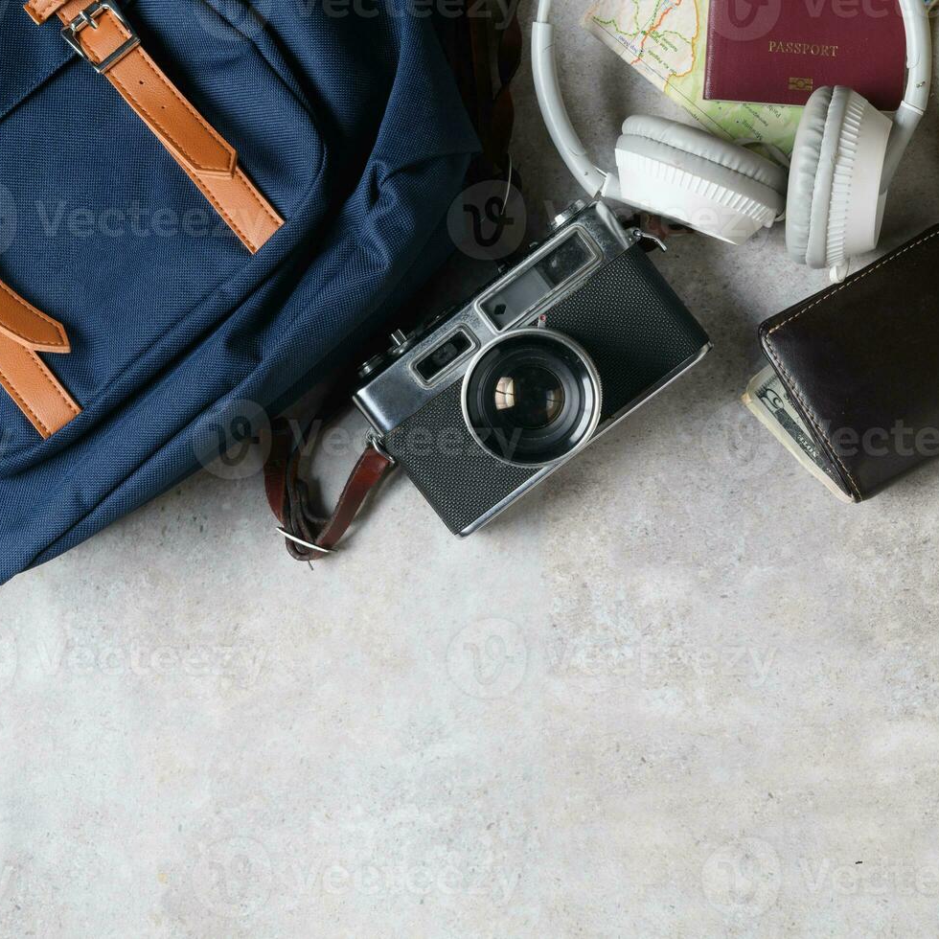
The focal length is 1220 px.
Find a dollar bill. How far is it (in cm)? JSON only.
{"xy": [789, 427], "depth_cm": 55.4}
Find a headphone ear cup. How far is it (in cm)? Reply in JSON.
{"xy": [835, 178], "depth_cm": 48.1}
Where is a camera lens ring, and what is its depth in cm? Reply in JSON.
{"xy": [532, 398], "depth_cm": 51.9}
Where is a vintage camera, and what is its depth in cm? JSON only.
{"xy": [531, 368], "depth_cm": 51.6}
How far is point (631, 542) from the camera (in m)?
0.58
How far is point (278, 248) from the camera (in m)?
0.49
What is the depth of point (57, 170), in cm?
49.7
